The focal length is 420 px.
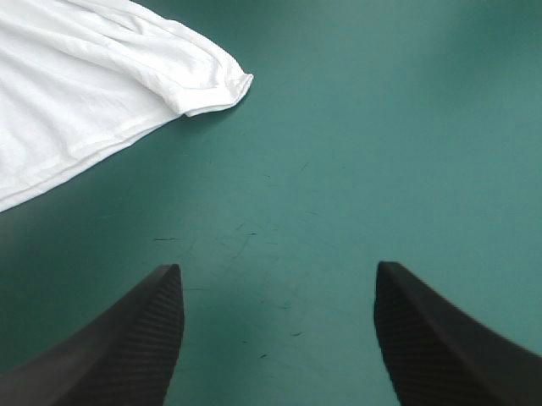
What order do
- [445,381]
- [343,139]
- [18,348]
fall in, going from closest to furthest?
[445,381] < [18,348] < [343,139]

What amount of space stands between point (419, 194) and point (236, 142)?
0.182m

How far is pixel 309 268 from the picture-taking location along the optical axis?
1.218ft

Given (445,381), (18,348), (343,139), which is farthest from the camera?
(343,139)

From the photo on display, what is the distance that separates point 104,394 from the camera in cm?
7.1

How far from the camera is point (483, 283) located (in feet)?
1.266

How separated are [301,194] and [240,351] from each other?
0.146 meters

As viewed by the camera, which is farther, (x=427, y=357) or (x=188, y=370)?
(x=188, y=370)

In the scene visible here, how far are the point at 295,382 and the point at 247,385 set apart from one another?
3.9cm

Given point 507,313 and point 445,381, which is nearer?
point 445,381

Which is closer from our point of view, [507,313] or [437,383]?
[437,383]

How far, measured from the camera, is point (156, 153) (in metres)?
0.384

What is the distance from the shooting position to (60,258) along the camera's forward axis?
350mm

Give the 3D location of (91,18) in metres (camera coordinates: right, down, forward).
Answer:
(-0.174, -0.161, 0.412)

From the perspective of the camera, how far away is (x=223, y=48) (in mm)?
422

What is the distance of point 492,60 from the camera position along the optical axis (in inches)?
17.93

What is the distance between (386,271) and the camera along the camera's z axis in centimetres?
11.0

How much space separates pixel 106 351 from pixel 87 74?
371mm

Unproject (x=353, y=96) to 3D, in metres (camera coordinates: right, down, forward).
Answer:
(0.084, -0.088, 0.424)

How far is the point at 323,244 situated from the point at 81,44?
290mm

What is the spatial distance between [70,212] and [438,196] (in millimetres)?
335

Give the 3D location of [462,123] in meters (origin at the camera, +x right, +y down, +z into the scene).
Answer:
(0.196, -0.061, 0.430)

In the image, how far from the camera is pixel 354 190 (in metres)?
0.396
